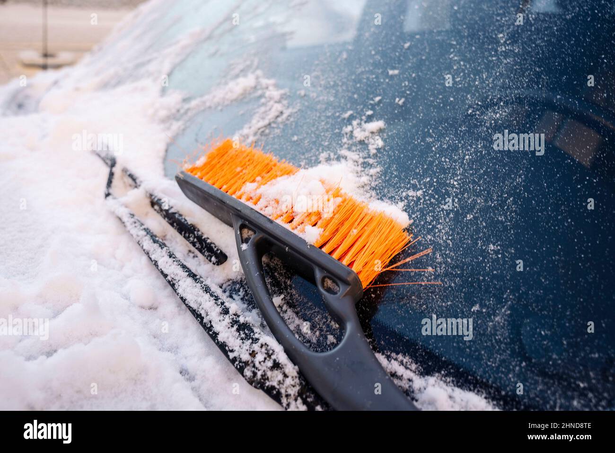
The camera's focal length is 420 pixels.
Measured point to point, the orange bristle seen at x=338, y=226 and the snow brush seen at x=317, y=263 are five centimetres apart.
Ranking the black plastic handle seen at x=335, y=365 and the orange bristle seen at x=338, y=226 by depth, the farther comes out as the orange bristle.
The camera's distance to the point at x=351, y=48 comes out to fifty-two centimetres.
